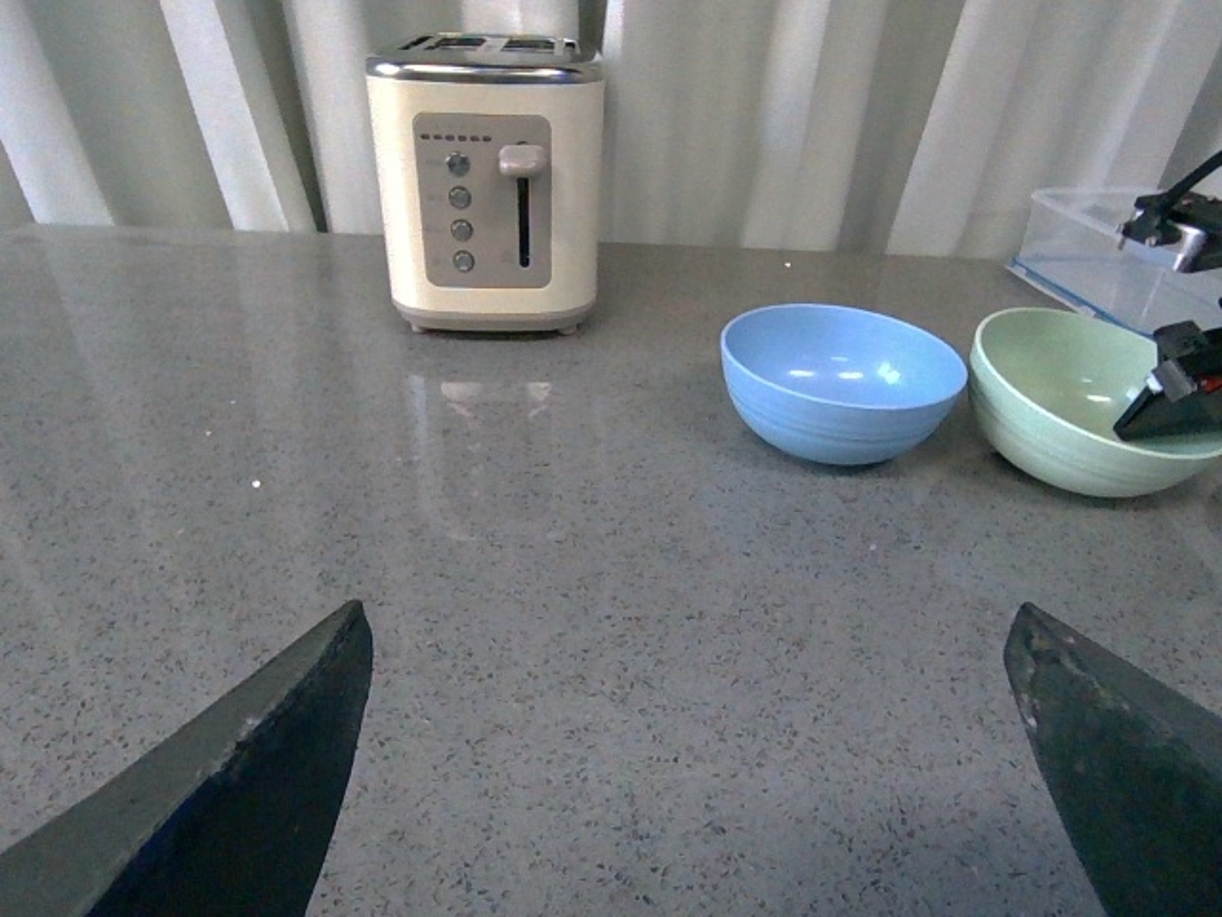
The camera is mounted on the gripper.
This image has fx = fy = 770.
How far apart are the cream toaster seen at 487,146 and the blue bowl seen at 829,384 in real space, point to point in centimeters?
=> 26.3
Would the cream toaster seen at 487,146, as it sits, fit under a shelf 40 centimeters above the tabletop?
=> yes
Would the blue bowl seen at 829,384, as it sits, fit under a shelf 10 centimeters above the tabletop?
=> yes
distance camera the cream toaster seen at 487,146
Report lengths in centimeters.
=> 47.5
